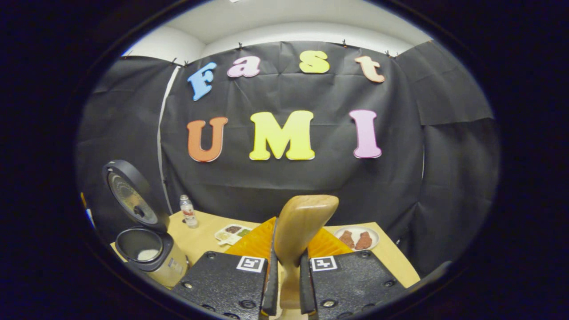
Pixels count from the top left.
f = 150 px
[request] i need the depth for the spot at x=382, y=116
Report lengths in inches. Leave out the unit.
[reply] 26.0
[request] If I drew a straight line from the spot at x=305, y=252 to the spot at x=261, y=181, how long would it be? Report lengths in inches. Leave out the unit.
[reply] 27.8
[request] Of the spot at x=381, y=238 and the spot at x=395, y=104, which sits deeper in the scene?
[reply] spot at x=395, y=104
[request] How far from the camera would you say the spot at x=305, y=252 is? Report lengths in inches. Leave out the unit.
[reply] 3.2
